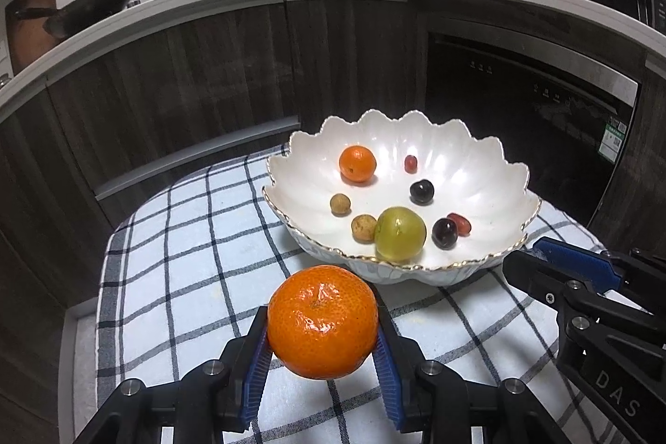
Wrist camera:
How wide must the gripper open to fit around the round orange mandarin?
0.041 m
The checked cloth located at (175, 260) is how far from the round orange mandarin located at (321, 327)?
0.257 m
What's the depth of the checked cloth in this frame?
0.291 m
What depth does the camera see the round orange mandarin at?
0.093 m
